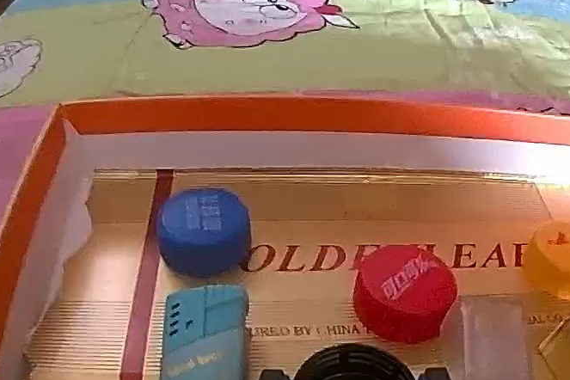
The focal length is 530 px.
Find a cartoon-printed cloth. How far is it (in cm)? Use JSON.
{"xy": [277, 27], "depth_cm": 28.2}
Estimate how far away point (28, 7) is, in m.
0.287
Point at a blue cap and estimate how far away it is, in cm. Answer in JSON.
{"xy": [201, 229], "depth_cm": 15.4}
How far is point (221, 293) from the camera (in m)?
0.133
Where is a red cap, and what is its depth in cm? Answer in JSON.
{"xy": [406, 293], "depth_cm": 14.6}
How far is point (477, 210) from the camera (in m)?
0.194
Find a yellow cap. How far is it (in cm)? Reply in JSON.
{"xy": [565, 256], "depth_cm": 16.7}
